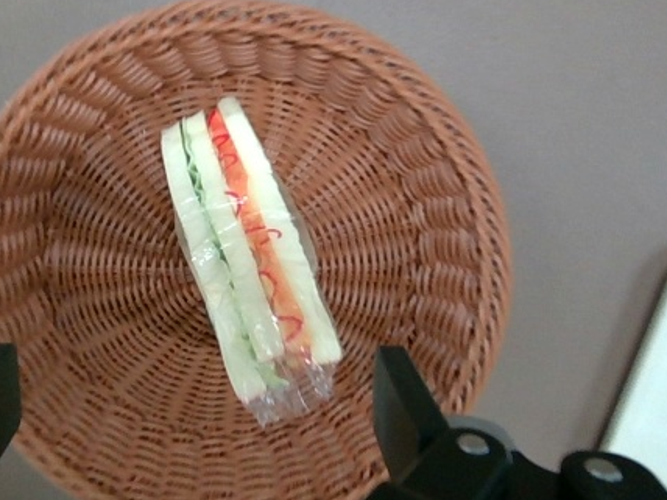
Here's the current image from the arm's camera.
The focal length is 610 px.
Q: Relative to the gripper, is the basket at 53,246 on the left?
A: Yes.
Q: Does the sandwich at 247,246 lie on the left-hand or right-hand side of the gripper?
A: right
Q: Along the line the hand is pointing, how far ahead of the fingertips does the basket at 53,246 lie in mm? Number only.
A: 193
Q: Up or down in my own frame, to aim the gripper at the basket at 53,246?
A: down
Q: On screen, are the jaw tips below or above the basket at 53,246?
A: Below.
